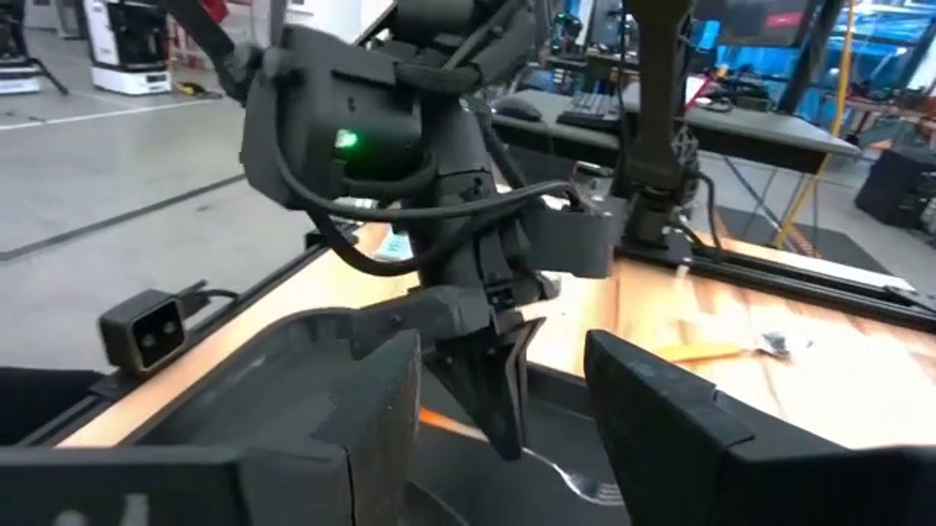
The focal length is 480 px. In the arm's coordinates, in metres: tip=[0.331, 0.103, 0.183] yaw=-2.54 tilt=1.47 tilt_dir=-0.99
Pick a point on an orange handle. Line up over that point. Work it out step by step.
Orange handle: at (438, 421)
Where the gripper would land: below the picture
Gap right in the picture ≈ 0.000 m
Gap up in the picture ≈ 0.169 m
Picture right, in the arm's axes = (cos(yaw), sin(yaw)) = (cos(-2.54), sin(-2.54)) = (-0.824, -0.566)
Picture up, in the arm's axes = (-sin(yaw), cos(yaw)) = (0.566, -0.824)
Move = gap right × picture right + gap up × picture up = 0.000 × (-0.824, -0.566) + 0.169 × (0.566, -0.824) = (0.096, -0.139) m
New position = tip + move = (0.331, 0.103) + (0.096, -0.139) = (0.427, -0.036) m
Distance to move = √(0.096² + (-0.139)²) = 0.169 m
Lined up already (within 0.02 m)? 0.169 ≥ 0.02, so no
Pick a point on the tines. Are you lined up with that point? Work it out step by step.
Tines: at (582, 482)
Where the gripper would land: below the picture
Gap right in the picture ≈ 0.099 m
Gap up in the picture ≈ 0.128 m
Picture right, in the arm's axes = (cos(yaw), sin(yaw)) = (cos(-2.54), sin(-2.54)) = (-0.824, -0.566)
Picture up, in the arm's axes = (-sin(yaw), cos(yaw)) = (0.566, -0.824)
Move = gap right × picture right + gap up × picture up = 0.099 × (-0.824, -0.566) + 0.128 × (0.566, -0.824) = (-0.009, -0.162) m
New position = tip + move = (0.331, 0.103) + (-0.009, -0.162) = (0.322, -0.059) m
Distance to move = √((-0.009)² + (-0.162)²) = 0.162 m
Lined up (within 0.02 m)? 0.162 ≥ 0.02, so no
